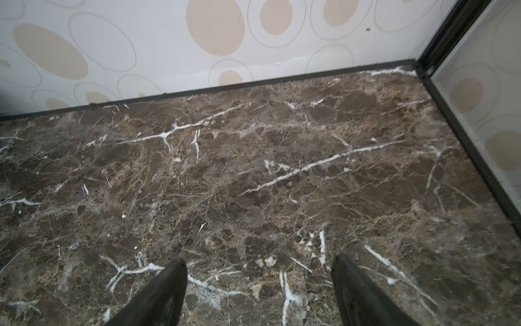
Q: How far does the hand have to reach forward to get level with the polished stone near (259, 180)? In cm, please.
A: 18.8 cm ahead.
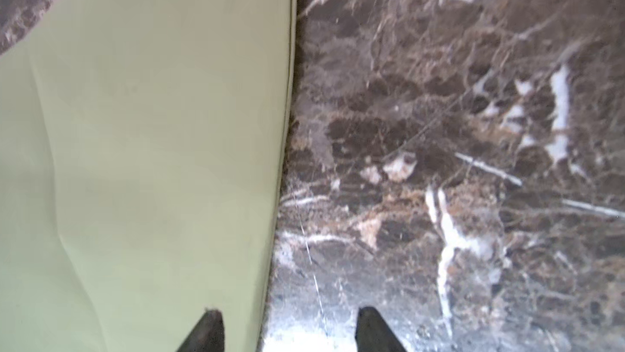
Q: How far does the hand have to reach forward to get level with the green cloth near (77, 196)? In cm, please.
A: 13.4 cm ahead.
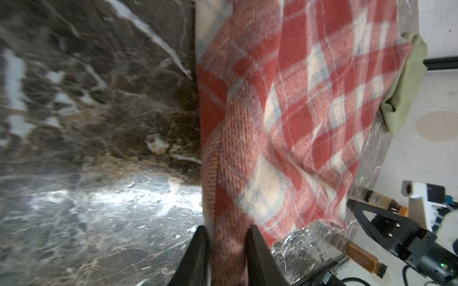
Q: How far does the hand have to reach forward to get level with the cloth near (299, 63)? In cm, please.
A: 12.6 cm ahead.
